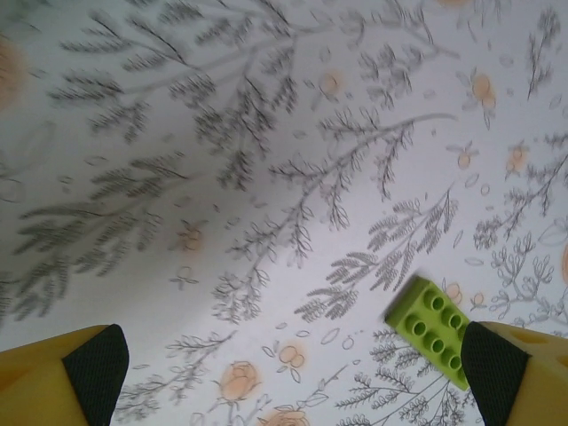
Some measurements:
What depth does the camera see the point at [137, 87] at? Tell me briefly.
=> It's 0.14 meters away.
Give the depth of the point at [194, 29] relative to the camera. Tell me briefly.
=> I'd estimate 0.14 meters.
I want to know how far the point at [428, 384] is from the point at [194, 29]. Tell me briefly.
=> Best guess: 0.22 meters.
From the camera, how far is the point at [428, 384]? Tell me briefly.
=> Looks like 0.19 meters.
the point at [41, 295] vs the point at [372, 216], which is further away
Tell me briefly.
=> The more distant is the point at [372, 216].
